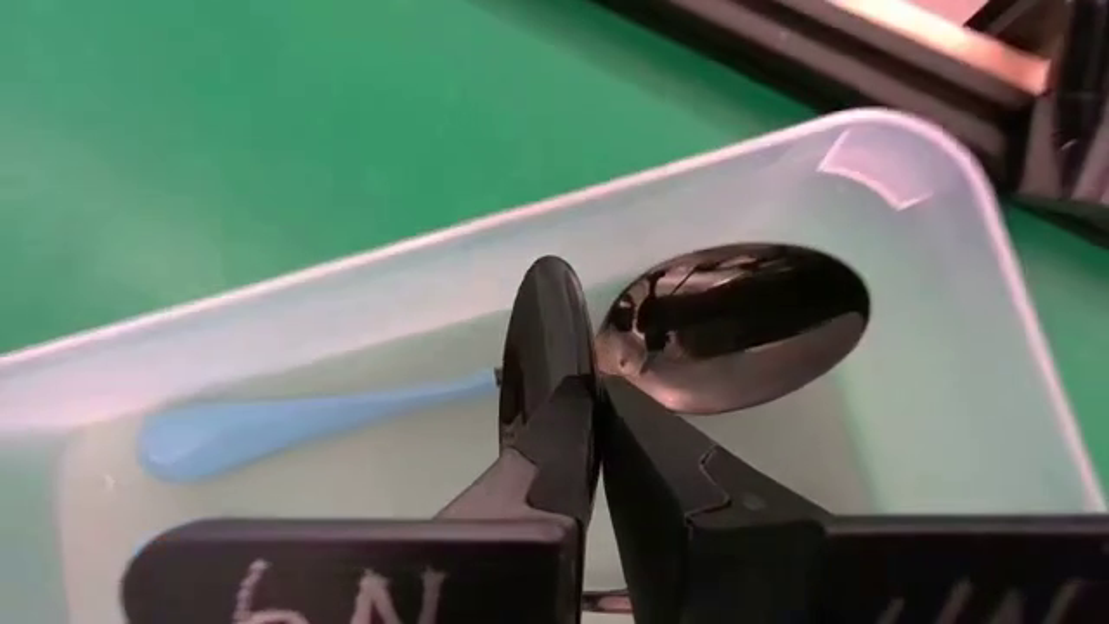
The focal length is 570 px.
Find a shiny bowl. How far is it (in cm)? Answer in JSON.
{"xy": [745, 330], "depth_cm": 12.7}
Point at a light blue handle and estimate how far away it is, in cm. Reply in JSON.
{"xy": [297, 425], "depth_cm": 17.2}
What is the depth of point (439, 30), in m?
0.191
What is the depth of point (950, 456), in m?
0.150
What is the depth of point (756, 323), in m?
0.127
